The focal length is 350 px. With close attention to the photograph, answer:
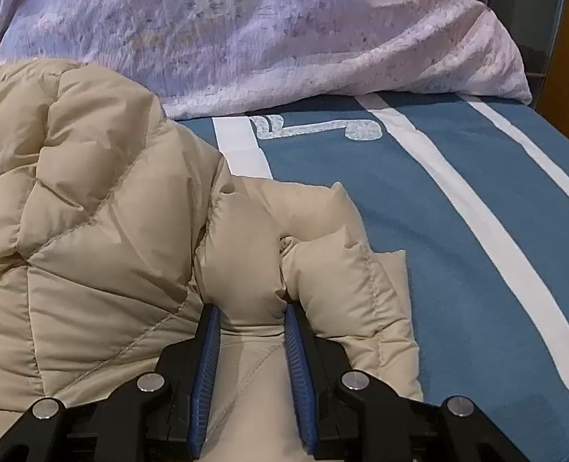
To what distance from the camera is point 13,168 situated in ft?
0.282

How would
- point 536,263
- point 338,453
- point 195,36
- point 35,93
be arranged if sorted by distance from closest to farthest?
point 338,453 → point 35,93 → point 536,263 → point 195,36

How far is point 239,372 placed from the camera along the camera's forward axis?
10.7 centimetres

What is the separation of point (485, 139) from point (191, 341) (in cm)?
29.2

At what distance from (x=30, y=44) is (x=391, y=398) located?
1.159 feet

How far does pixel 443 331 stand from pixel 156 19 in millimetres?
280

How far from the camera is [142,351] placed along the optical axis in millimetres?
98

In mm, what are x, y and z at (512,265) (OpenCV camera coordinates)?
(132, 20, 172)

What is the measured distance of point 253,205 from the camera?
0.409ft

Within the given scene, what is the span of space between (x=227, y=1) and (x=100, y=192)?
0.211 metres

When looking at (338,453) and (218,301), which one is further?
(218,301)

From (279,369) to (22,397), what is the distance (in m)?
0.083

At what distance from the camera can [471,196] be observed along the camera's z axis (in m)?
0.213

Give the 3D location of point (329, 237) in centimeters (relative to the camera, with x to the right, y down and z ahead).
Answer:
(1.5, 0.2, 11.9)

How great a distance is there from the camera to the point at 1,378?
73 millimetres

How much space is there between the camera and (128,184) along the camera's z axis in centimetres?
10.0

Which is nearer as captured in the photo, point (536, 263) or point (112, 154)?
point (112, 154)

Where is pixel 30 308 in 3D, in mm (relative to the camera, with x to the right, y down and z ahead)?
(-73, 23, 81)

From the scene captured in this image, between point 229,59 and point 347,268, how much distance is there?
0.218m

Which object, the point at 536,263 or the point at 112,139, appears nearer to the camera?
the point at 112,139

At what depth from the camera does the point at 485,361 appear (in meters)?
0.133

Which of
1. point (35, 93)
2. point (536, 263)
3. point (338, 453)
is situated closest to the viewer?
point (338, 453)

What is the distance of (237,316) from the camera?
0.115m
